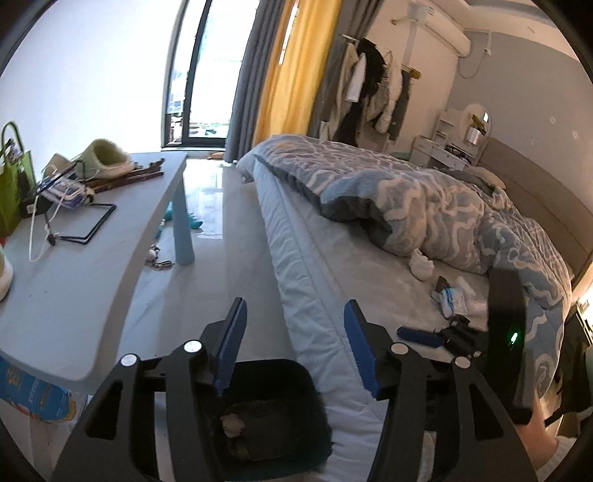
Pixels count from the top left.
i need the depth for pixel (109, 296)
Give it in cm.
roughly 21.7 cm

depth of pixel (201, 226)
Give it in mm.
roughly 1110 mm

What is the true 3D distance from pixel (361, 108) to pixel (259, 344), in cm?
roughly 186.6 cm

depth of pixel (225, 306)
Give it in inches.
roughly 30.7 in

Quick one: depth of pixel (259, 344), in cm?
roughly 68.9 cm

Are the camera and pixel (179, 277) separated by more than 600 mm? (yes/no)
yes

